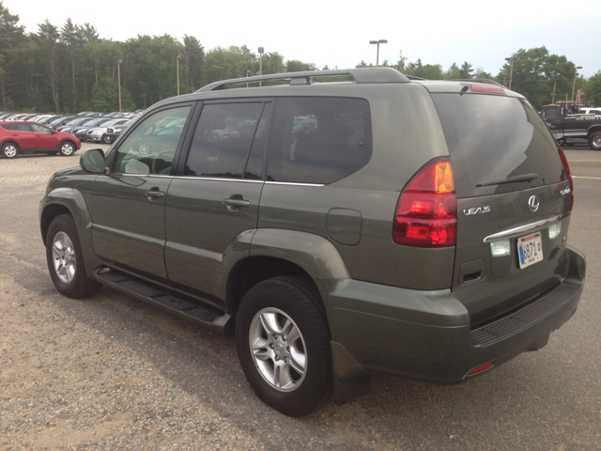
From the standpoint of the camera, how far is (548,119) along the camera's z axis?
22.6 metres

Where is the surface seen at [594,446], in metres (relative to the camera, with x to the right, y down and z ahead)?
(1.49, 1.12, 2.62)

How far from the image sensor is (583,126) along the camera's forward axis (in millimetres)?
22391

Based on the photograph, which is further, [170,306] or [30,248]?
[30,248]

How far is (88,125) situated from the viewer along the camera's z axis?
3133 centimetres

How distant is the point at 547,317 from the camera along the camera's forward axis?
2730 mm

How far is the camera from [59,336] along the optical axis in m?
4.00

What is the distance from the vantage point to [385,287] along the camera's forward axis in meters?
2.39

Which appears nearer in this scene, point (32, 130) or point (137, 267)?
point (137, 267)

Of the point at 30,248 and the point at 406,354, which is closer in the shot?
the point at 406,354

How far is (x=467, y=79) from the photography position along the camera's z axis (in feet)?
9.46

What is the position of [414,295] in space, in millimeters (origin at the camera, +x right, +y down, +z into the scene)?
(515, 316, 2326)

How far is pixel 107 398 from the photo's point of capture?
3.09 metres

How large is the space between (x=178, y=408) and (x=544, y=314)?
2.10 m

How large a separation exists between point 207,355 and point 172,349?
284 millimetres

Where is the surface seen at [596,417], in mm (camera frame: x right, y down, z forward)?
(1654, 1072, 2879)

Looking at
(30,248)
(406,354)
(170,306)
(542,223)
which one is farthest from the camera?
(30,248)

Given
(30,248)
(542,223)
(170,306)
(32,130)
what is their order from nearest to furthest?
1. (542,223)
2. (170,306)
3. (30,248)
4. (32,130)

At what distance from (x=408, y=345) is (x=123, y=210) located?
2.55 m

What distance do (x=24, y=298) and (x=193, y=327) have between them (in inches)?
73.3

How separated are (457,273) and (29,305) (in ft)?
13.0

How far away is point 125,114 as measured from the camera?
40562 mm

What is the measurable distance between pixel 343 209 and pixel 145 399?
1.70 meters
